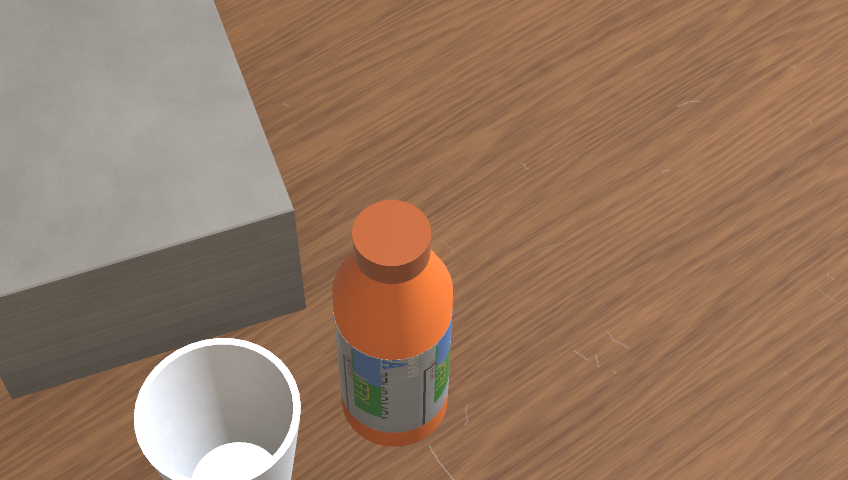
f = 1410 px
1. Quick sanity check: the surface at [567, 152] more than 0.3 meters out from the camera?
yes
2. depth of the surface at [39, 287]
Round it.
0.59 meters
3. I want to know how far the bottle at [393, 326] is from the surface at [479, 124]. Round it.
0.21 meters
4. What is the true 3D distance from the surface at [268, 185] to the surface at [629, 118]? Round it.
0.22 meters
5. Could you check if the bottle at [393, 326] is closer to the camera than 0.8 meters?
yes
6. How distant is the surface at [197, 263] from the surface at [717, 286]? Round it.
0.25 meters
